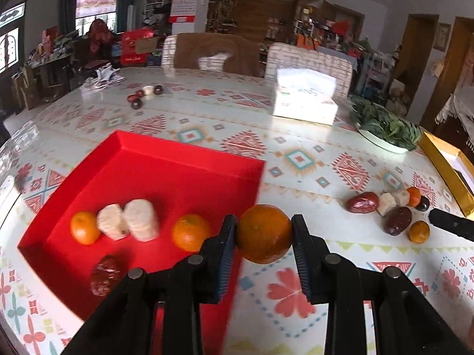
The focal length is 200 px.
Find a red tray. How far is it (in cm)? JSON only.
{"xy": [183, 179], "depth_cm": 24.1}
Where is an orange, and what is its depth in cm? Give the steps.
Location: (264, 231)
Endpoints: (262, 264), (265, 204)
Apparent size = sqrt((265 - 262)^2 + (264 - 204)^2) = 60 px
Physical size ≈ 3.4 cm
Distance from the camera = focal length * physical size / apparent size = 200 * 3.4 / 60 = 11.3 cm
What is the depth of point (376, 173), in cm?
33.0
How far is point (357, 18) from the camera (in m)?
3.295
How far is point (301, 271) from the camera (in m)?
0.084
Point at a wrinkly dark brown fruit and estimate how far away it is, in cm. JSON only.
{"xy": [367, 201], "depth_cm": 23.2}
